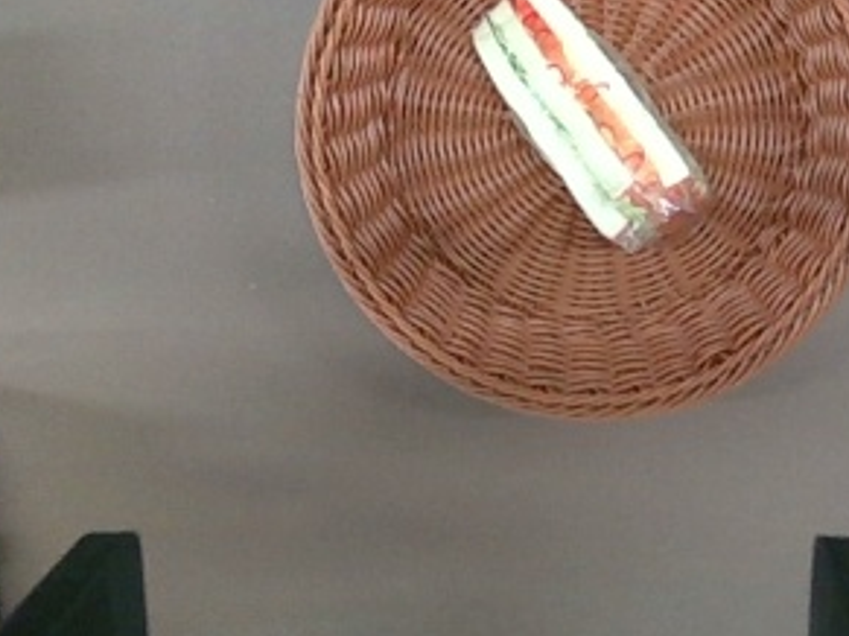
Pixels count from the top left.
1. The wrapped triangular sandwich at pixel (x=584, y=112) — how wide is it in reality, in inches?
My estimate is 2.0 inches.
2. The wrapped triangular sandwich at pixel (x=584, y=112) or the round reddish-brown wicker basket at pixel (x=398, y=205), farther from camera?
I'd go with the round reddish-brown wicker basket.
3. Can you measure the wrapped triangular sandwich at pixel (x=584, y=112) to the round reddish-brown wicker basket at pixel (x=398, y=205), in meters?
Just about 0.143 meters.
